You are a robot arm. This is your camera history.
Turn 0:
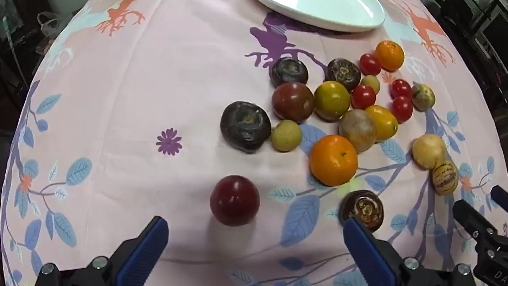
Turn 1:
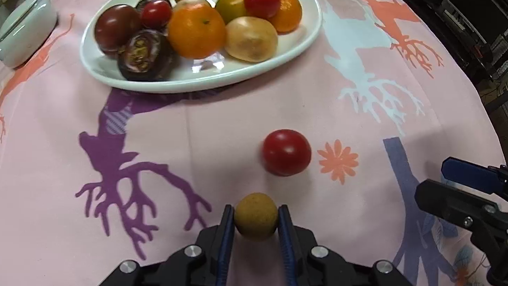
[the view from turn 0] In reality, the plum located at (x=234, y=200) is 38mm wide.
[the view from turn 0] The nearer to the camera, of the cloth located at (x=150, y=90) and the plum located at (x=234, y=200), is the plum.
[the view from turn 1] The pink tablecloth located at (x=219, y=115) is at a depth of 157mm.
